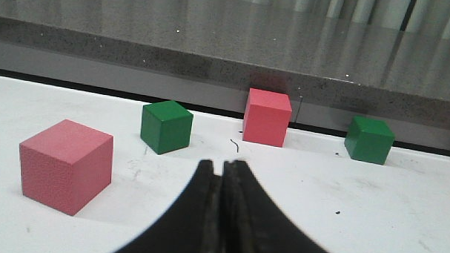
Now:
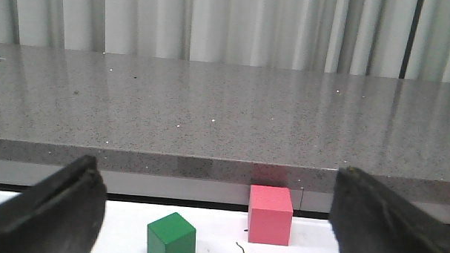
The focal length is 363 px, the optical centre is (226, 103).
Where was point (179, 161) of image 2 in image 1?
[178, 57]
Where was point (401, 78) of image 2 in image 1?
[402, 30]
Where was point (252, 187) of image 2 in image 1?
[251, 90]
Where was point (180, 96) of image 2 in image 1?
[180, 12]
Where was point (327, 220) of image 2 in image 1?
[321, 133]
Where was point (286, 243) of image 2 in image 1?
[280, 145]
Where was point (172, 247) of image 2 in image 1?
[167, 127]
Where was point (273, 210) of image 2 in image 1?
[272, 107]
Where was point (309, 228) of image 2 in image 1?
[303, 137]
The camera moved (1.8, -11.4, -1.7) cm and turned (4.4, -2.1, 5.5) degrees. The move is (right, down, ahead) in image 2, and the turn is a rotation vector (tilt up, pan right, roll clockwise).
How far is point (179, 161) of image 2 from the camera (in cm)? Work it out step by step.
Match in image 1: (178, 57)
Lens distortion: small
With the camera's turn undone = (178, 57) rotated by (-4.4, 2.1, -5.5) degrees = (189, 89)
Parallax in y = 89 - 161 = -72 px
Pixels from centre = 89 - 103 = -14 px
Depth = (focal length · move down - pixels from centre · move ahead) / parallax = (363 · (-11.4) - (-14) · (-1.7)) / (-72) = (-4138.2 - 23.8) / (-72) = -4162 / (-72) = 57.8 cm
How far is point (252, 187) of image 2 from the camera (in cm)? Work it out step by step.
Match in image 1: (251, 90)
Lens distortion: small
With the camera's turn undone = (251, 90) rotated by (-4.4, 2.1, -5.5) degrees = (264, 115)
Parallax in y = 115 - 187 = -72 px
Pixels from centre = 115 - 103 = 12 px
Depth = (focal length · move down - pixels from centre · move ahead) / parallax = (363 · (-11.4) - 12 · (-1.7)) / (-72) = (-4138.2 - (-20.4)) / (-72) = -4117.8 / (-72) = 57.2 cm
